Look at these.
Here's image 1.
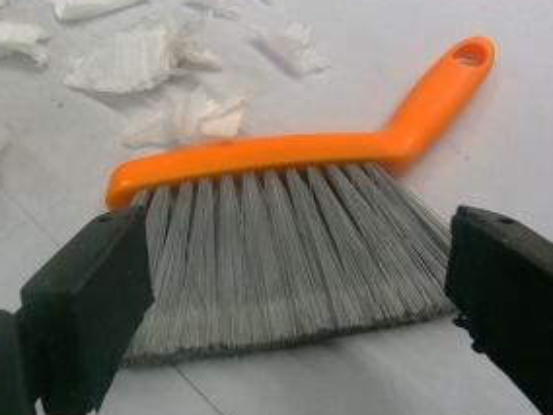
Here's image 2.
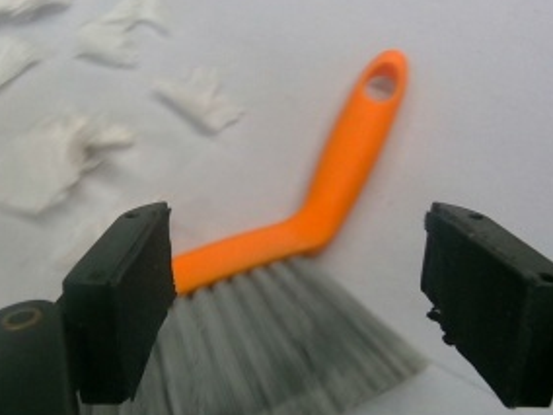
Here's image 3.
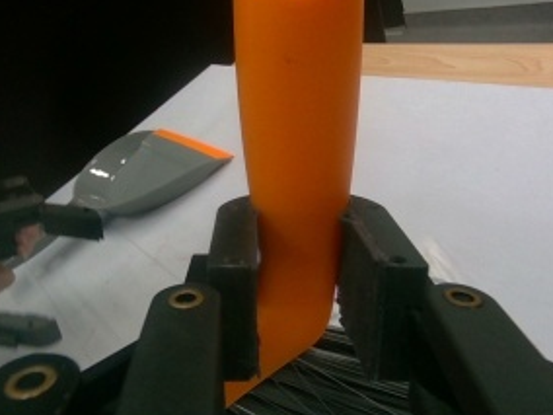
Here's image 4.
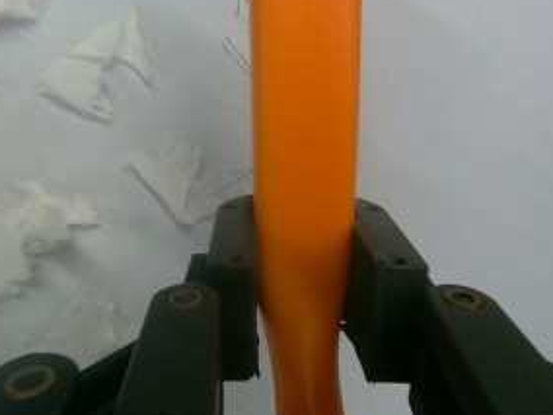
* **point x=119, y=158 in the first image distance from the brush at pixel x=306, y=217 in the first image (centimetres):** 8.8
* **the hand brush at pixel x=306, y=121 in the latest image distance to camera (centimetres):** 8.3
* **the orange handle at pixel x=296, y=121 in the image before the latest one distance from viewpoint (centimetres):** 8.2
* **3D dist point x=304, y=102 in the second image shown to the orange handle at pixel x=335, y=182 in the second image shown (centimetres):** 5.4
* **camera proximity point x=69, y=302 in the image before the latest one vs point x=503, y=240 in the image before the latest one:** point x=503, y=240 in the image before the latest one
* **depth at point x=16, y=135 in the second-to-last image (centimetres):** 64.0
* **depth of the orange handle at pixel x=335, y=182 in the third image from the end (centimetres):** 18.7
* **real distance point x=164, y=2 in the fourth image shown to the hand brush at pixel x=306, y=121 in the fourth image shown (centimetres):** 17.3
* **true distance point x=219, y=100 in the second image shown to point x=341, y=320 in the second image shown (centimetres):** 12.6
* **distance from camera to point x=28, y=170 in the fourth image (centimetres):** 19.1
